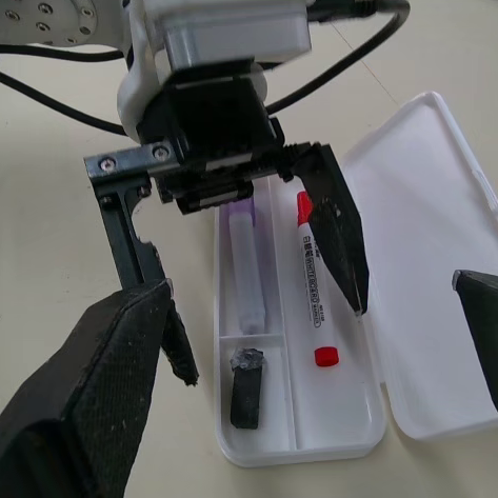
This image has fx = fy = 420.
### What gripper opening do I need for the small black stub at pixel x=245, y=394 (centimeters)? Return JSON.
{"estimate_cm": 1.5}

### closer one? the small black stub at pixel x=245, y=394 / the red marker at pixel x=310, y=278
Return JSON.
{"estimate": "small black stub"}

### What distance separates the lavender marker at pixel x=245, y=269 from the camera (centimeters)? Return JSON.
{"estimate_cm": 25.5}

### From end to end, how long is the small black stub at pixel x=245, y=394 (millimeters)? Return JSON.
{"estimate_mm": 41}

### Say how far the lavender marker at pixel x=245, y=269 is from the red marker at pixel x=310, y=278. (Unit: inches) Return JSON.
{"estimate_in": 1.7}

